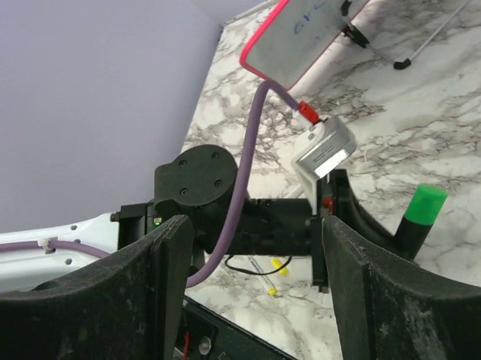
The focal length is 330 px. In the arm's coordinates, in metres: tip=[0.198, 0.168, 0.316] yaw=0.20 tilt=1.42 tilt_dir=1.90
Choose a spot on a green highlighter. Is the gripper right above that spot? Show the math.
Green highlighter: at (431, 195)
Going straight down, the gripper lands at: (448, 299)
Error right in the image ≈ 0.036 m (as if seen from straight overhead; perspective puts the point's pixel left of the landing spot)
Error up in the image ≈ 0.068 m
Image right, in the arm's axes = (cos(yaw), sin(yaw)) = (cos(0.20), sin(0.20)) = (0.980, 0.199)
Image up, in the arm's axes = (-sin(yaw), cos(yaw)) = (-0.199, 0.980)
Move = error right * image right + error up * image up = 0.036 * (0.980, 0.199) + 0.068 * (-0.199, 0.980) = (0.022, 0.074) m
Goal = tip + move = (0.198, 0.168) + (0.022, 0.074) = (0.220, 0.242) m
Length of the move = sqrt(0.022^2 + 0.074^2) = 0.077 m
Lined up (within 0.02 m)? 0.077 >= 0.02, so no
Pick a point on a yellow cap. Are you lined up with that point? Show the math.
Yellow cap: at (285, 271)
Going straight down, the gripper lands at: (448, 299)
Error right in the image ≈ -0.222 m
Error up in the image ≈ 0.064 m
Image right, in the arm's axes = (cos(yaw), sin(yaw)) = (cos(0.20), sin(0.20)) = (0.980, 0.199)
Image up, in the arm's axes = (-sin(yaw), cos(yaw)) = (-0.199, 0.980)
Move = error right * image right + error up * image up = -0.222 * (0.980, 0.199) + 0.064 * (-0.199, 0.980) = (-0.230, 0.019) m
Goal = tip + move = (0.198, 0.168) + (-0.230, 0.019) = (-0.032, 0.187) m
Length of the move = sqrt((-0.230)^2 + 0.019^2) = 0.231 m
Lined up (within 0.02 m)? 0.231 >= 0.02, so no
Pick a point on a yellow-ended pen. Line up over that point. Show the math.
Yellow-ended pen: at (264, 280)
Going straight down, the gripper lands at: (448, 299)
Error right in the image ≈ -0.259 m
Error up in the image ≈ 0.056 m
Image right, in the arm's axes = (cos(yaw), sin(yaw)) = (cos(0.20), sin(0.20)) = (0.980, 0.199)
Image up, in the arm's axes = (-sin(yaw), cos(yaw)) = (-0.199, 0.980)
Move = error right * image right + error up * image up = -0.259 * (0.980, 0.199) + 0.056 * (-0.199, 0.980) = (-0.265, 0.003) m
Goal = tip + move = (0.198, 0.168) + (-0.265, 0.003) = (-0.067, 0.171) m
Length of the move = sqrt((-0.265)^2 + 0.003^2) = 0.265 m
Lined up already (within 0.02 m)? 0.265 >= 0.02, so no
